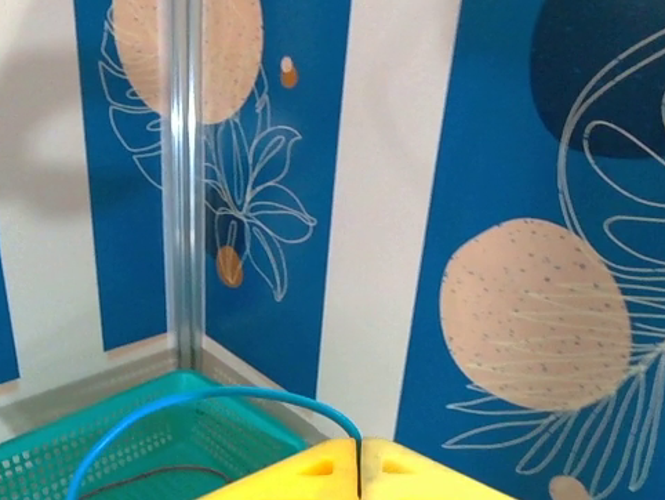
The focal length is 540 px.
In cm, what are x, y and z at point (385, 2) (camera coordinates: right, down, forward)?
(4.9, -22.6, 50.1)

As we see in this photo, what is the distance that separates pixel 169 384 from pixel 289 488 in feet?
2.424

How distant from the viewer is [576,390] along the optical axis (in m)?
0.432

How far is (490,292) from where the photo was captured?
47.4 cm

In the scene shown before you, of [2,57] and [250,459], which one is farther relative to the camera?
[250,459]

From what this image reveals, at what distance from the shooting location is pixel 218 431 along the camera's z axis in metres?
0.748

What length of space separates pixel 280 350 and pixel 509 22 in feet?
1.545

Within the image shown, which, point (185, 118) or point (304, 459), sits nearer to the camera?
point (304, 459)

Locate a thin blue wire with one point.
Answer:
[189, 399]

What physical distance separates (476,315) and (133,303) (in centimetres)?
51.3

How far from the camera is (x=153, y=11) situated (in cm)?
68.9

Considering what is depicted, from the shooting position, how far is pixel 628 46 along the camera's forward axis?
36.6cm

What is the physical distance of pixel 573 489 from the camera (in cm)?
44.7

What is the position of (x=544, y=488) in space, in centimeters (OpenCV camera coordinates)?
(19.0, 21.3, 46.8)

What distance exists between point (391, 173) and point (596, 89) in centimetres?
20.1

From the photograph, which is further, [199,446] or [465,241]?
[199,446]

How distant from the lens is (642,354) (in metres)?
0.390

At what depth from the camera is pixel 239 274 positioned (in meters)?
0.749
